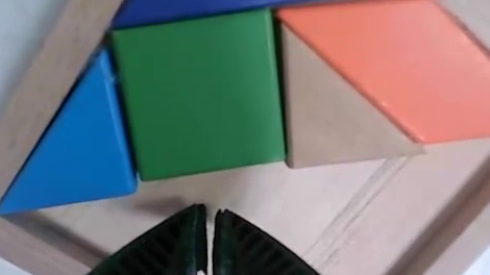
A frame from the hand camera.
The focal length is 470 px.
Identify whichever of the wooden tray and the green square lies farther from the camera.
the wooden tray

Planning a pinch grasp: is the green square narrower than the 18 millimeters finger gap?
no

